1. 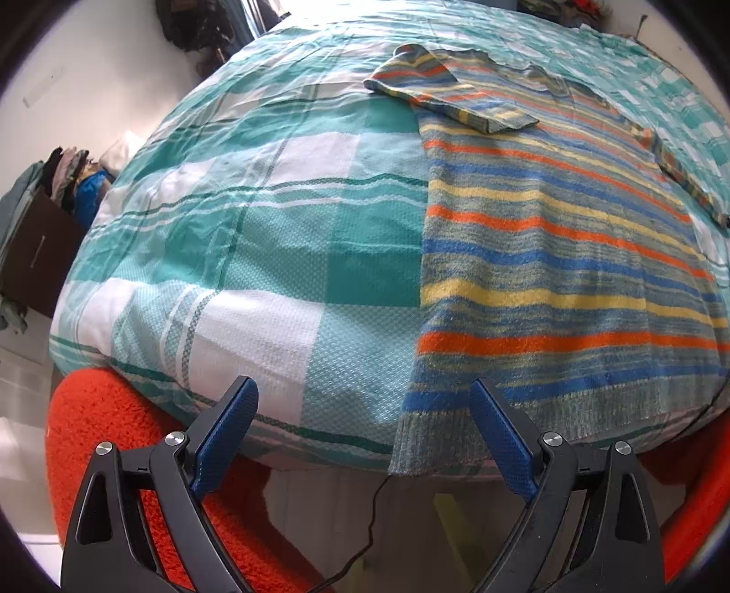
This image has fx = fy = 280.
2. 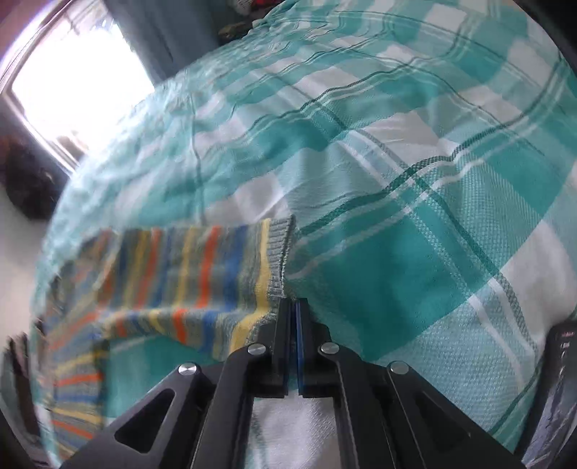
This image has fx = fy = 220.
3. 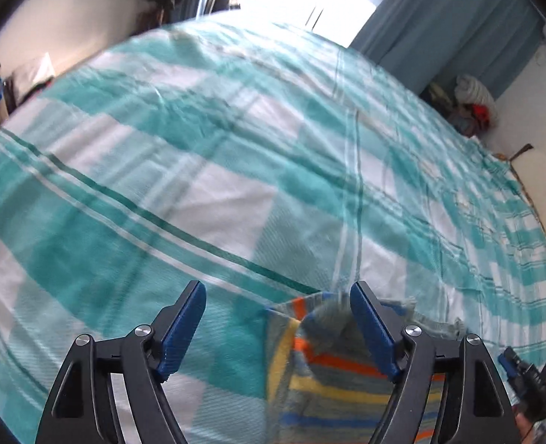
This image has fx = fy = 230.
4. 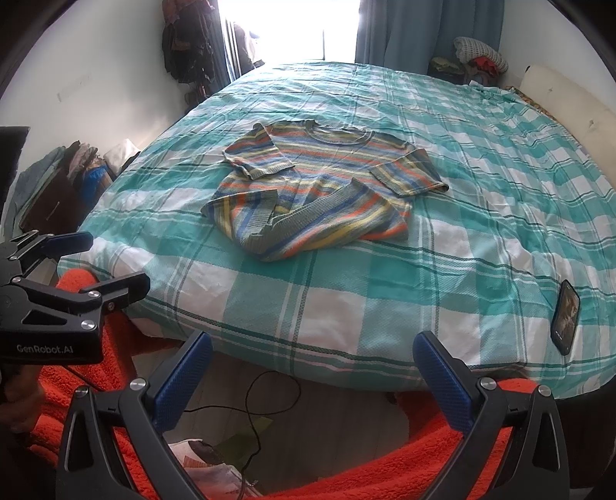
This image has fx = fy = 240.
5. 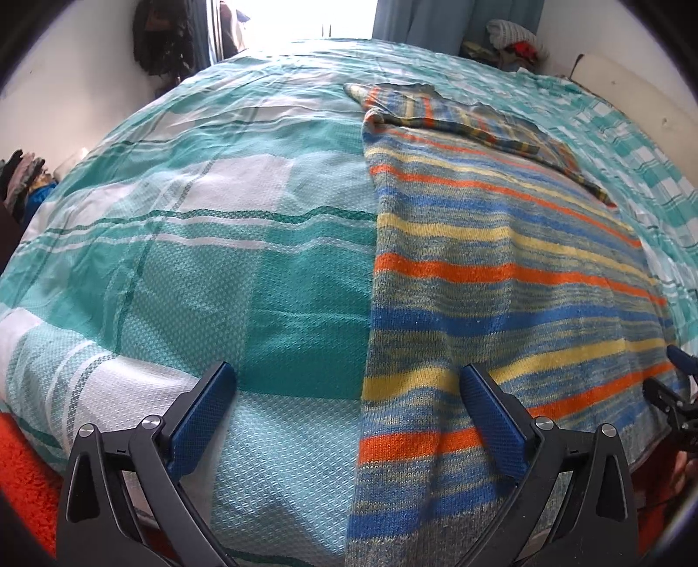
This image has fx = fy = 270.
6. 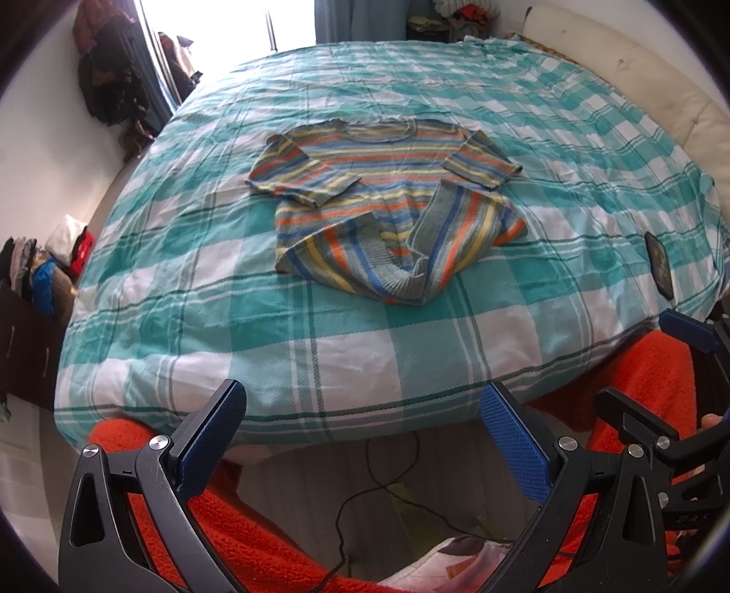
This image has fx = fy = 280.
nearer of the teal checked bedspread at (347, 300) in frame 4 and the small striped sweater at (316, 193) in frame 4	teal checked bedspread
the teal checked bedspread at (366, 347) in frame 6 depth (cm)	28.3
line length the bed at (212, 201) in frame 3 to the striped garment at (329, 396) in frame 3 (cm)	18.4
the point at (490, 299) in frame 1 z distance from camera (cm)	14.1
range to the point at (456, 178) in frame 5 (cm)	16.6
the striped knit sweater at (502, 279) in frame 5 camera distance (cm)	11.6
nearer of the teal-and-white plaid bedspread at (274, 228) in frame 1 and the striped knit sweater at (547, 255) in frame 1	striped knit sweater
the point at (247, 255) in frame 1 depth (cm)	18.4
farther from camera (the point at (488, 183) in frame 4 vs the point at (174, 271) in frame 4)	point at (488, 183) in frame 4
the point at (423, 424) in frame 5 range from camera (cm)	8.1
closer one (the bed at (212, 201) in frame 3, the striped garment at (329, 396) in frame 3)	striped garment
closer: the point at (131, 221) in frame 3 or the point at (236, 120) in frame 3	point at (131, 221) in frame 3
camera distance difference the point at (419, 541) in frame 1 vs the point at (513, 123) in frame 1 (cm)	24.2
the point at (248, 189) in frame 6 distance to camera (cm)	43.1
